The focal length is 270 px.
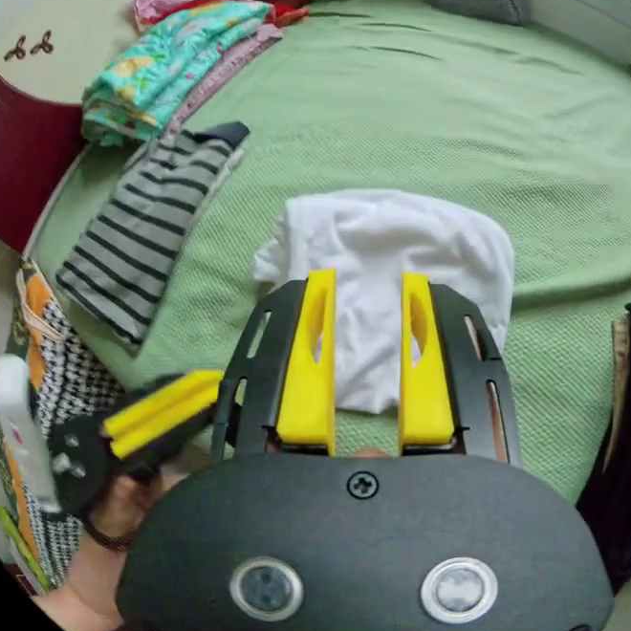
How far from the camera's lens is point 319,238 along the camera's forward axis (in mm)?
318

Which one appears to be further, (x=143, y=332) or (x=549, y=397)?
(x=143, y=332)

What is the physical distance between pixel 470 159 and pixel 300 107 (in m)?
0.35

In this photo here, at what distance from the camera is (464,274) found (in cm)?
27.2

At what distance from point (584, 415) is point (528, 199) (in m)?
0.31

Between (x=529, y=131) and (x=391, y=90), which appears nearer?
(x=529, y=131)

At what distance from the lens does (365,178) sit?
1.148 ft

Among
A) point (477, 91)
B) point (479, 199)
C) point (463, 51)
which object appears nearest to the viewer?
point (479, 199)

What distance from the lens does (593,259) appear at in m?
0.24

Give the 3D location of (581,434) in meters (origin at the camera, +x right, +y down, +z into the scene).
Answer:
(0.314, 0.165, 0.207)

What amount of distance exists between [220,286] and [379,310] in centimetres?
22.3

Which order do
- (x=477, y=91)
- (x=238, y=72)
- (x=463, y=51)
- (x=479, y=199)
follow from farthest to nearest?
(x=238, y=72), (x=463, y=51), (x=477, y=91), (x=479, y=199)

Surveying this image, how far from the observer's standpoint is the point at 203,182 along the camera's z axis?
379 millimetres

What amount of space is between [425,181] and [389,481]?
0.39 metres

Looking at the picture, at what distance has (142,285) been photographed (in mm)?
387

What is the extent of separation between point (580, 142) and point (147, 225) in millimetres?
813

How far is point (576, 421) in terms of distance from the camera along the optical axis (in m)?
0.21

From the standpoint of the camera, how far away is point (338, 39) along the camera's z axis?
51.4 cm

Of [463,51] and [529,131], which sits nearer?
[529,131]

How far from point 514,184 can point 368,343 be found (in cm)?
32.1

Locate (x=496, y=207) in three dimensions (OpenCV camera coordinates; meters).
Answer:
(0.251, -0.148, 0.297)

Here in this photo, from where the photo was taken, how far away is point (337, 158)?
0.37m

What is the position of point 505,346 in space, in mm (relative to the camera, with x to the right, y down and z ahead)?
(216, 42, 260)
